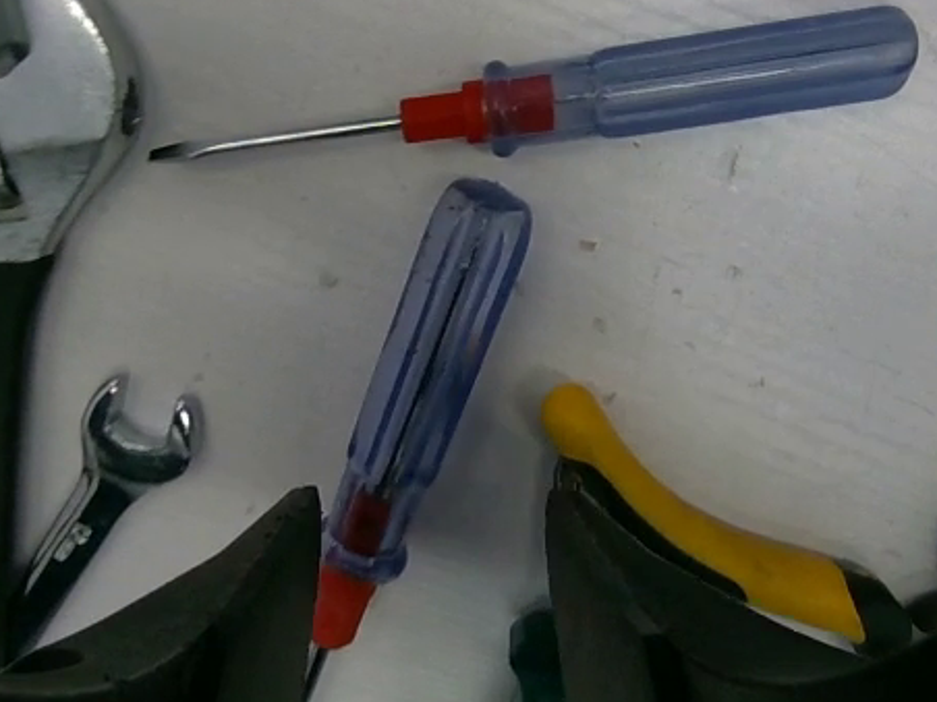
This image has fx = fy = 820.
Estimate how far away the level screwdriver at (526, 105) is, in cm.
14.0
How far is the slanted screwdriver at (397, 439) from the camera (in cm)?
16.2
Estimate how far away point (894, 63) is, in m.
0.129
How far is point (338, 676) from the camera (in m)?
0.194
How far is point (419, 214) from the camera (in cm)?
15.4
